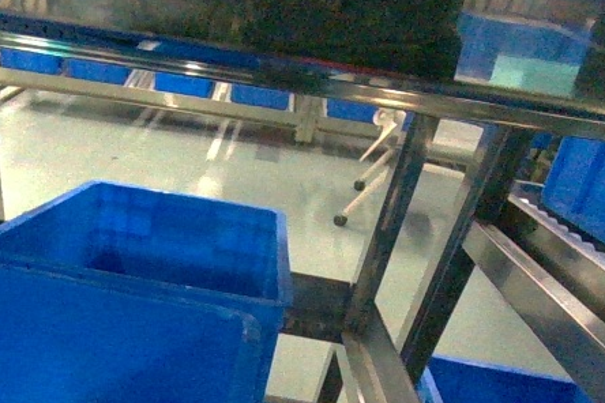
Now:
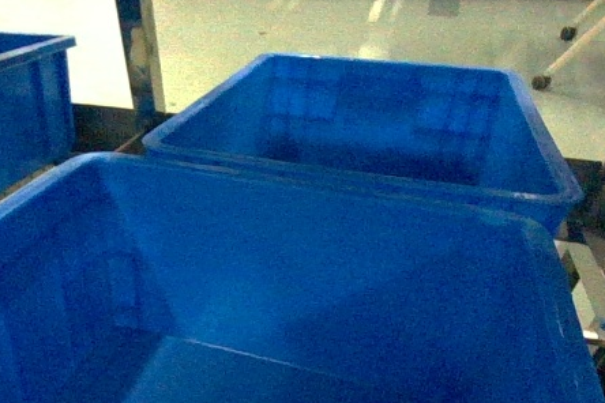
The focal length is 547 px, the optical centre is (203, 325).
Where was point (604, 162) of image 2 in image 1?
[351, 282]
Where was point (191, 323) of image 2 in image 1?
[1, 400]
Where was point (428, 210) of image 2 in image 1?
[181, 307]
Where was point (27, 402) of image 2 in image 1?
out of view
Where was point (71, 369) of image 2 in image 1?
out of view
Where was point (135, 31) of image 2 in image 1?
out of view
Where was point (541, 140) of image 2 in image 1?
[282, 264]
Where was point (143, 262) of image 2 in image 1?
out of view
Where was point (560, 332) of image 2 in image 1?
[239, 387]
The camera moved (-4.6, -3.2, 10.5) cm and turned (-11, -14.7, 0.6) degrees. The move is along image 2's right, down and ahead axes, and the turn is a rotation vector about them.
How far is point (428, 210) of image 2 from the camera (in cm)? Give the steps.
Same point in image 1: (181, 307)
Lens distortion: small
Corrected for the turn = (181, 307) rotated by (11, 14.7, -0.6) degrees = (324, 197)
Disparity in x = 324 - 428 = -104 px
Pixels from centre = 324 - 203 = 121 px
Depth = (focal length * move right - pixels from centre * move ahead) / disparity = (547 * (-4.6) - 121 * 10.5) / (-104) = (-2516.2 - 1270.5) / (-104) = -3786.7 / (-104) = 36.4 cm
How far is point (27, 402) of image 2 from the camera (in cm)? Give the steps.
Same point in image 1: out of view, so can't triangulate
Depth ≈ 39.6 cm
